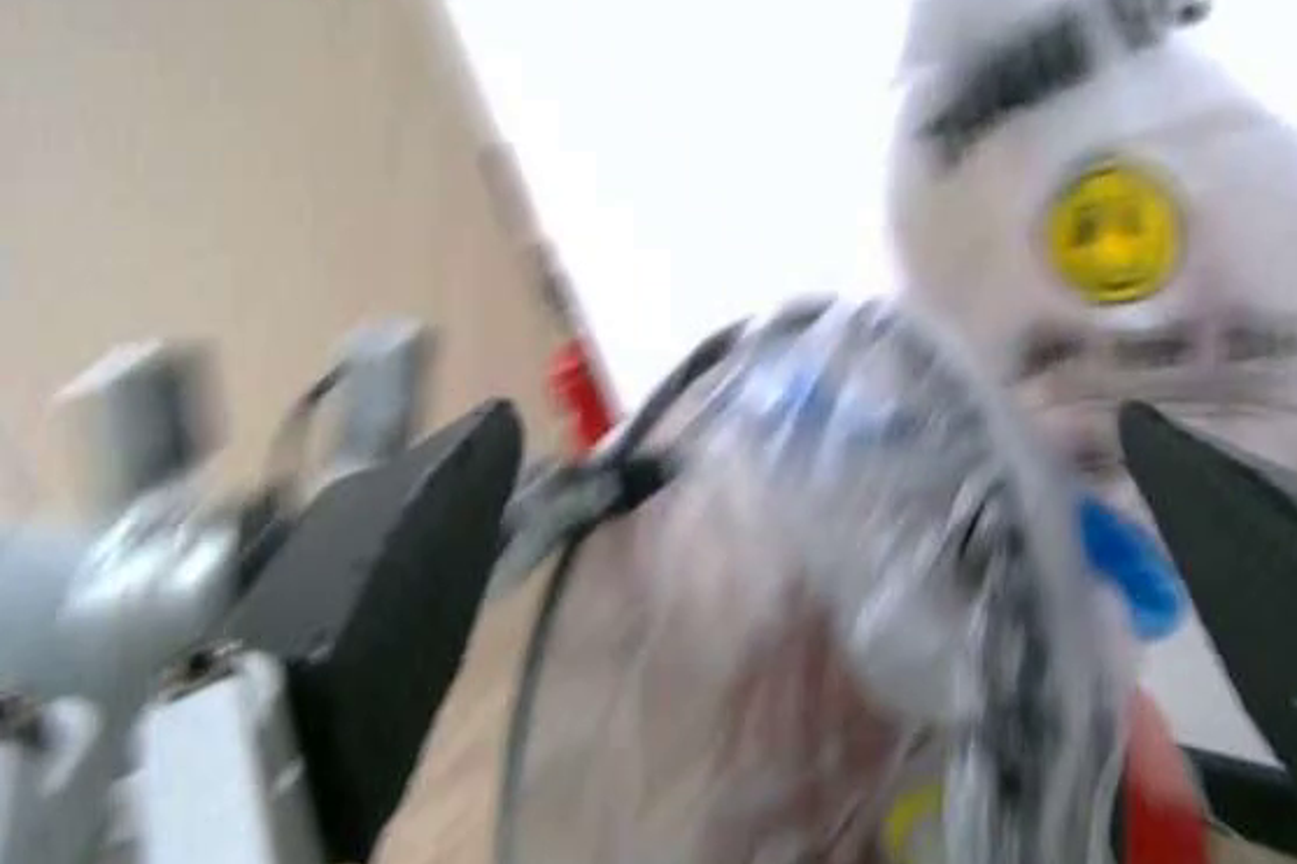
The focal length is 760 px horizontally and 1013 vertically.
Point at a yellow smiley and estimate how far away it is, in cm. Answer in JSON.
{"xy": [1114, 231], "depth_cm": 42.9}
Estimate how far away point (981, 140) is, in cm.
47.7
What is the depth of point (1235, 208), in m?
0.345
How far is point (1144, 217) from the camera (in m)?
0.405
